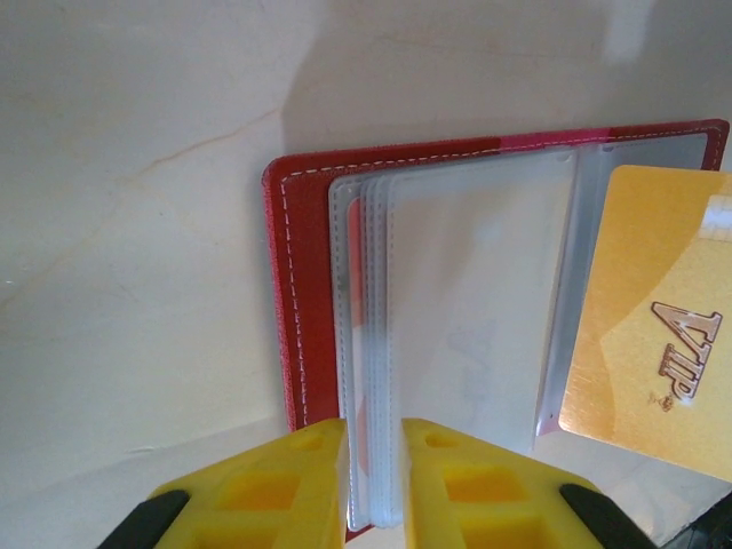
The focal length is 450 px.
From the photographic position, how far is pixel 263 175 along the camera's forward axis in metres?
0.084

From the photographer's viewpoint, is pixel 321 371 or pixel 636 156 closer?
pixel 321 371

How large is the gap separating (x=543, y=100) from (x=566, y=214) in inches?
1.23

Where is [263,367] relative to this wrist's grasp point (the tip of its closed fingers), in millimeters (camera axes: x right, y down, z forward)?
(-24, -14, 6)

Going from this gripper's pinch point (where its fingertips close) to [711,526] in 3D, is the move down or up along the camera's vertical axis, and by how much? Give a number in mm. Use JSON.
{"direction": "down", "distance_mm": 147}

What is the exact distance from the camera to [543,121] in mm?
116

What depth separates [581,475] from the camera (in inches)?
7.62

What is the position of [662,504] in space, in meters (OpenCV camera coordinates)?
(0.171, 0.134, 0.257)

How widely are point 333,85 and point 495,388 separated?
0.093 metres

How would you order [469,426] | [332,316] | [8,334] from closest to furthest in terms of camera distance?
1. [8,334]
2. [332,316]
3. [469,426]

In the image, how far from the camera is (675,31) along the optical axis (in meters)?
0.130

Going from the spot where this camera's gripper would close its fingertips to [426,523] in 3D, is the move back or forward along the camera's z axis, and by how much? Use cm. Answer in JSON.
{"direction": "back", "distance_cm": 3.7}

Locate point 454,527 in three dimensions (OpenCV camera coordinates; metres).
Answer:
(0.011, 0.031, 0.055)

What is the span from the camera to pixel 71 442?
0.275ft

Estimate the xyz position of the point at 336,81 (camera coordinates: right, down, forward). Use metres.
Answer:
(-0.006, -0.037, 0.087)

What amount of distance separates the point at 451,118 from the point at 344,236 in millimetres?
38

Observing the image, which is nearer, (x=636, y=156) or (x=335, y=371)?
(x=335, y=371)

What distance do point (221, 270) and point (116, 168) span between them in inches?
1.00

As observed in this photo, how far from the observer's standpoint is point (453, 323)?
0.371 feet

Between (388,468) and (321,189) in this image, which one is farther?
(388,468)

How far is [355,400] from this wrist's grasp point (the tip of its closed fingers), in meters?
0.015

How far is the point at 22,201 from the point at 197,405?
1.96 inches

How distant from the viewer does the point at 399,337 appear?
0.349ft

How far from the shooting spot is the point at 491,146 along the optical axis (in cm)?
10.9

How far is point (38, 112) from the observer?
66 mm

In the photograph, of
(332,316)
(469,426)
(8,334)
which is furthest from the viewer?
(469,426)
